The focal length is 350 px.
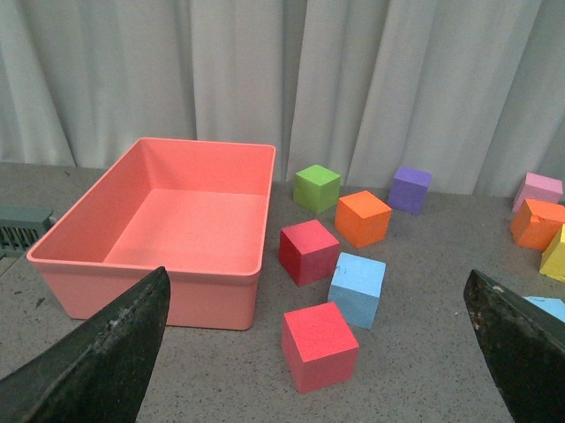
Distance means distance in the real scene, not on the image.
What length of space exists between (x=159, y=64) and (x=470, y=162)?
0.617 metres

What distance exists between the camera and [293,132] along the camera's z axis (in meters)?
0.670

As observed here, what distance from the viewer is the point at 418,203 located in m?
0.638

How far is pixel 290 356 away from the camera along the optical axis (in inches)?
14.37

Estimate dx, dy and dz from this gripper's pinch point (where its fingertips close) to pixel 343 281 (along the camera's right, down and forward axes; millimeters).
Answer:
(62, 57, 309)

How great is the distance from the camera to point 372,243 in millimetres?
573

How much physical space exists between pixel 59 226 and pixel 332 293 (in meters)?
0.322

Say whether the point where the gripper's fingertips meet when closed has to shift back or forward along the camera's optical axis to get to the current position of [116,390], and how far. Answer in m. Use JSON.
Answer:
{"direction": "back", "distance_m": 0.028}

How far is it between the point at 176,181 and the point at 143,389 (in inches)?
23.76

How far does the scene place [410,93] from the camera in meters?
0.616

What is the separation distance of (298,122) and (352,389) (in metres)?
0.465

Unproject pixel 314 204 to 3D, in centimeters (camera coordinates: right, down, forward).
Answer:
(5.8, -2.1, 62.9)

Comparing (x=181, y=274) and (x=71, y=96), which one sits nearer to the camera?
(x=181, y=274)

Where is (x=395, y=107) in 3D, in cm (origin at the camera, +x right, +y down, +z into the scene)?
(20.4, -19.7, 62.9)

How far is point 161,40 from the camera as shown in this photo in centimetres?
61.0

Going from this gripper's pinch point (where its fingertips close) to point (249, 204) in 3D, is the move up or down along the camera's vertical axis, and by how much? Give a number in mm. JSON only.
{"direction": "up", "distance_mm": 42}

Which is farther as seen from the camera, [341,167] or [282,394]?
[341,167]

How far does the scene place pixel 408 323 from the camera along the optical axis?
17.30 inches

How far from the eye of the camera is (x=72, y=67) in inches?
25.69

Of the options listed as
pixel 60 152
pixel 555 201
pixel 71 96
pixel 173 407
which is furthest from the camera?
pixel 60 152

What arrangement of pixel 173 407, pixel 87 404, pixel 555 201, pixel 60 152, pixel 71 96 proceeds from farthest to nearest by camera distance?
pixel 60 152 → pixel 71 96 → pixel 555 201 → pixel 173 407 → pixel 87 404

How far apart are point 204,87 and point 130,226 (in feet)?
0.931

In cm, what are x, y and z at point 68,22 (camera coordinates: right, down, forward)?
(-37.5, -34.1, 61.2)

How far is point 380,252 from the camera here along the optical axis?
1.818ft

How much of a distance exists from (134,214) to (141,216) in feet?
0.039

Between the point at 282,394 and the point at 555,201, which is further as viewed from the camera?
the point at 555,201

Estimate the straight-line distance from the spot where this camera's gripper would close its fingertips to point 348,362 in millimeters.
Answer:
285
